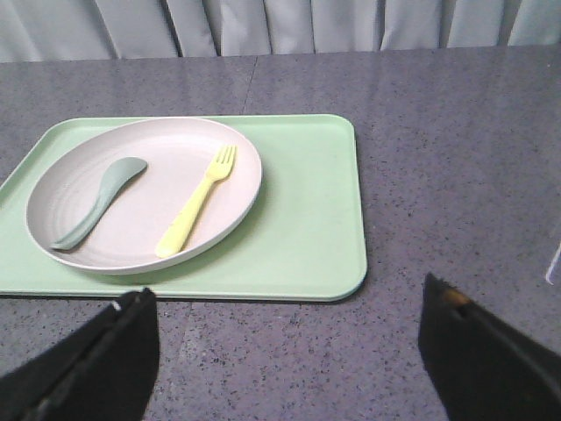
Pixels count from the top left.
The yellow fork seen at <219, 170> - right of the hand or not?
nope
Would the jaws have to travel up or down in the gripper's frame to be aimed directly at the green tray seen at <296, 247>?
In gripper coordinates, the vertical direction toward the green tray seen at <296, 247> is down.
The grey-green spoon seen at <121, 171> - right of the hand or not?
nope
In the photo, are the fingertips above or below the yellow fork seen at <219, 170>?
The fingertips appear below the yellow fork seen at <219, 170> in the photo.
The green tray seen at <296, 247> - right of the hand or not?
yep
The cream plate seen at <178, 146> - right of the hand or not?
nope
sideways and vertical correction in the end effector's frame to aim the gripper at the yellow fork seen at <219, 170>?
The in-plane displacement from the gripper axis to the yellow fork seen at <219, 170> amounts to 6.8 centimetres to the left and 6.1 centimetres down.
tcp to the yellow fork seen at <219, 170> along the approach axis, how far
Estimated 34.6 centimetres.
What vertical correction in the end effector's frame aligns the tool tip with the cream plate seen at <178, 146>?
The up/down move of the end effector in its own frame that lines it up with the cream plate seen at <178, 146> is 4.6 centimetres down.
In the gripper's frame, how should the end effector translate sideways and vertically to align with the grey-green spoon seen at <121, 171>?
Move the gripper 17.0 centimetres to the left and 6.0 centimetres down.
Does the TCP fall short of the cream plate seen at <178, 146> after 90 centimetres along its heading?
nope
